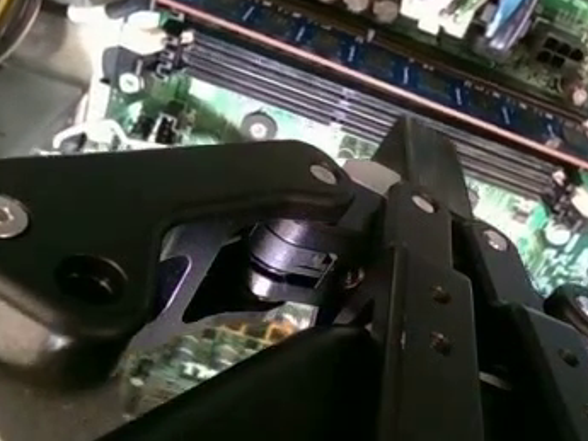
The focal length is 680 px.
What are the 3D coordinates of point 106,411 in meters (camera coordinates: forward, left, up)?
(0.072, 0.018, -0.019)

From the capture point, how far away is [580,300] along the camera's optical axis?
0.370 feet

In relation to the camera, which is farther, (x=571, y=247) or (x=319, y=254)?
(x=571, y=247)

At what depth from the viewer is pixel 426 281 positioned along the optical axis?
0.092 meters

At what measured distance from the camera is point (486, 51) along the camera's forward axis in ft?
0.595

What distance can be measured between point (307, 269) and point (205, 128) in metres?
0.132

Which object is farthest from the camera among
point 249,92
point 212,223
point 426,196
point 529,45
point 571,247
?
point 571,247

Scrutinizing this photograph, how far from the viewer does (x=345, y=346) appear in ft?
0.281

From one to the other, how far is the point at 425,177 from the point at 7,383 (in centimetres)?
8.7

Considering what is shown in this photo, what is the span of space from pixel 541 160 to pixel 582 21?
4.7cm

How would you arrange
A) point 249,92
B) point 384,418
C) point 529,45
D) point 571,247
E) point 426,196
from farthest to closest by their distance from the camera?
point 571,247 > point 249,92 > point 529,45 > point 426,196 > point 384,418

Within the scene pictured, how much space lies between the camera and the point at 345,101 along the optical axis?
0.698ft

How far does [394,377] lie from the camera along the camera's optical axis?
7.4cm

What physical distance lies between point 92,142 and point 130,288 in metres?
0.169

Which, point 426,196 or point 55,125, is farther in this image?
point 55,125

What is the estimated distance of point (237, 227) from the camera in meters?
0.099

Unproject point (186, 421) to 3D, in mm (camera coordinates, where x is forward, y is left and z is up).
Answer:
(68, 10, -19)

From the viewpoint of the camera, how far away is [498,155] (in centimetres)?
21.6

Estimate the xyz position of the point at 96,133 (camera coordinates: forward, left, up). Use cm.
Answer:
(23.3, 6.5, 2.9)

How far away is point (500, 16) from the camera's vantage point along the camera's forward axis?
6.87 inches

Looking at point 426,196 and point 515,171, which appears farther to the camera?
point 515,171

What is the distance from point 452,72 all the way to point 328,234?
110 millimetres

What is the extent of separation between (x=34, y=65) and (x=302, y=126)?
9.3 cm
